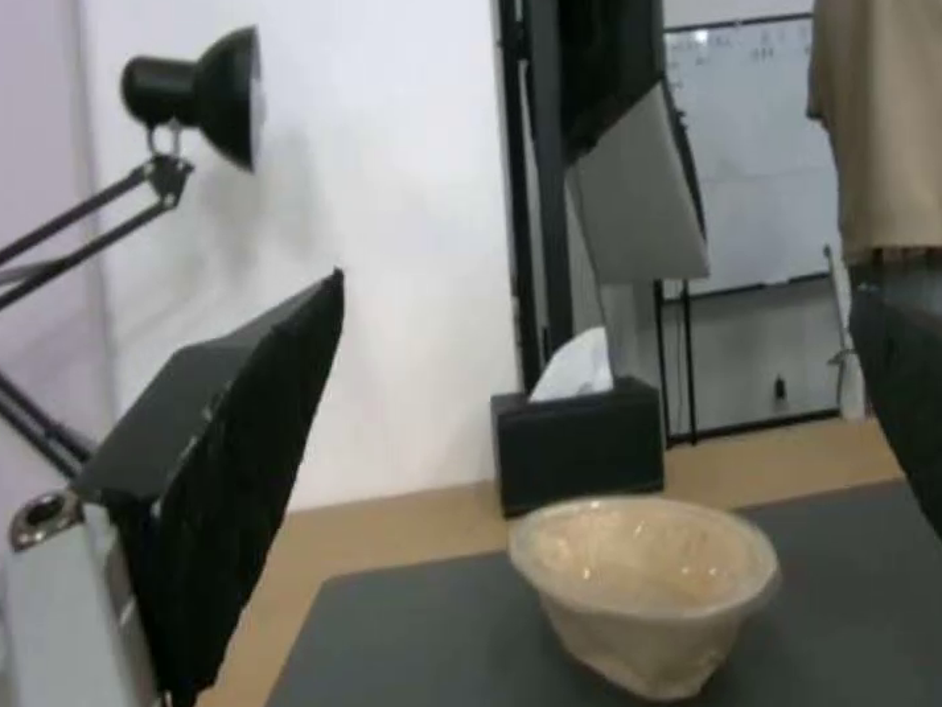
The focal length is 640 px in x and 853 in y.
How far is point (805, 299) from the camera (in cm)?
307.8
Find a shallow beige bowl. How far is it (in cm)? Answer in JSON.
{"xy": [648, 582], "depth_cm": 50.3}
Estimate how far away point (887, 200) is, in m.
1.338
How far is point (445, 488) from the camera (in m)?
0.880
